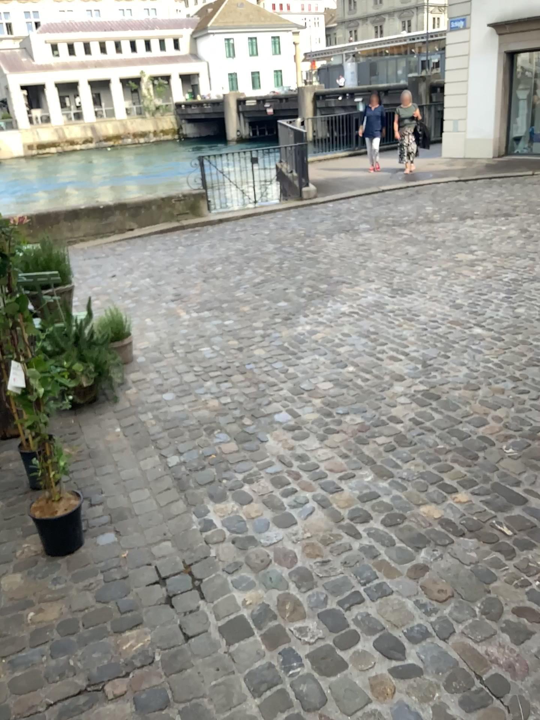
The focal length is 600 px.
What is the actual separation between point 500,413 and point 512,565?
1161 millimetres

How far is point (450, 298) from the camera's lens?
497cm

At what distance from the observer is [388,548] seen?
7.27 ft

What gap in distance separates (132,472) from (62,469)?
600 millimetres

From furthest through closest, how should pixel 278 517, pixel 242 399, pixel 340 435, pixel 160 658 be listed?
pixel 242 399 > pixel 340 435 > pixel 278 517 > pixel 160 658

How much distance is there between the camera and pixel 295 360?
4098 millimetres

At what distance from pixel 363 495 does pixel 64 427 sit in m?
1.80

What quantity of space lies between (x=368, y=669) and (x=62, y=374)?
5.03 ft

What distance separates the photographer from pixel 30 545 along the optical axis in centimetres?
244

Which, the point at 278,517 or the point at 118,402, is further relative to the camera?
the point at 118,402

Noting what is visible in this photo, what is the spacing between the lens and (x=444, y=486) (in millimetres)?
2555

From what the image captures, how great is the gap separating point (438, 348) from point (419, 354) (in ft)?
0.52

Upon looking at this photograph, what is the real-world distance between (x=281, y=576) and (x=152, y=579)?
479 mm

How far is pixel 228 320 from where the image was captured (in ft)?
16.3

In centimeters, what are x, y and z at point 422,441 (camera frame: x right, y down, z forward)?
(74, 43, 292)

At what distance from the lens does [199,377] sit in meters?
3.99

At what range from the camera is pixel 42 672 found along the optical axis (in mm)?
1818

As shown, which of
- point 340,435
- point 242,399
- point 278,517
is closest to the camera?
point 278,517

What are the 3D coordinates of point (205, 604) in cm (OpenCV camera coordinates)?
(-22, 87, 206)

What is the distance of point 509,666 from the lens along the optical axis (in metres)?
1.70

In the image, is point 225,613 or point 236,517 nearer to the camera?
point 225,613

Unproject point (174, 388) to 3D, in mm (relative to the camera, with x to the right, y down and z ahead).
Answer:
(-607, 231, 3865)
